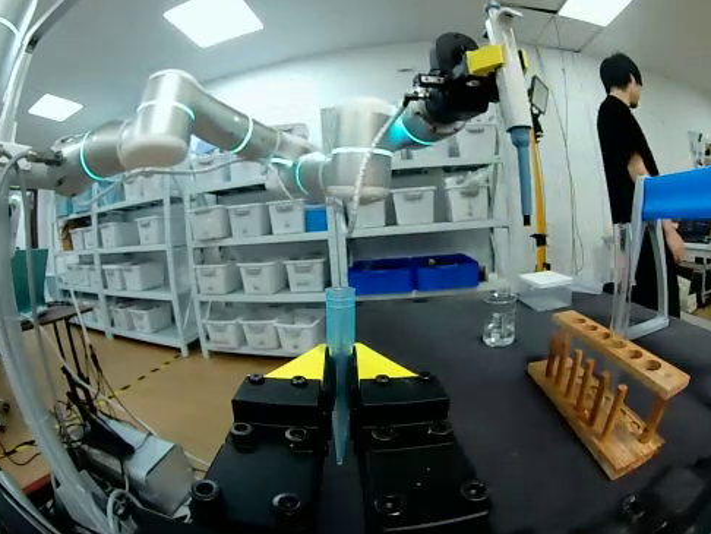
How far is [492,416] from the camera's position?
0.30 m

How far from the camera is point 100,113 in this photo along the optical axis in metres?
2.49

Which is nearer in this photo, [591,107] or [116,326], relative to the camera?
[591,107]

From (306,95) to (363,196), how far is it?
2.41 m

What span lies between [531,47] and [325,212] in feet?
8.47

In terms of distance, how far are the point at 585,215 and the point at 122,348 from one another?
445.9 centimetres

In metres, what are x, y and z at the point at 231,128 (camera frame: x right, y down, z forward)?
(-0.271, -0.300, 0.588)

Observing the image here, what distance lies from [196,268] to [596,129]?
3.79 m

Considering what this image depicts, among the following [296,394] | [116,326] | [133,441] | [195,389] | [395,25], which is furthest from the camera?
[116,326]

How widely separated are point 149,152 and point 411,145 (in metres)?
0.47

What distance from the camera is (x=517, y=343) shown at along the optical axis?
1.583 feet

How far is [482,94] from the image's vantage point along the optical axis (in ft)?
0.99

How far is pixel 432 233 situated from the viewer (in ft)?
8.07

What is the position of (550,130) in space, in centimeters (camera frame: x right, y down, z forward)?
(176.9, -115.5, 215.7)

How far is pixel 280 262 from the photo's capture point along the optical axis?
7.174 feet

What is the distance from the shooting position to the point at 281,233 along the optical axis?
2.11m

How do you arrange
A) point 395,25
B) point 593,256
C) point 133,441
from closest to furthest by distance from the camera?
point 133,441, point 395,25, point 593,256

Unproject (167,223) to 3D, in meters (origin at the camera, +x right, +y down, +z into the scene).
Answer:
(-1.496, -0.319, 2.118)

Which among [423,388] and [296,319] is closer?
[423,388]

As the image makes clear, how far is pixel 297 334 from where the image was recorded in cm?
207.6

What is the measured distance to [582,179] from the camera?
216.8 cm

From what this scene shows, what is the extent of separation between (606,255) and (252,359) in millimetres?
3255

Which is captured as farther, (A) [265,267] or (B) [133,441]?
(A) [265,267]
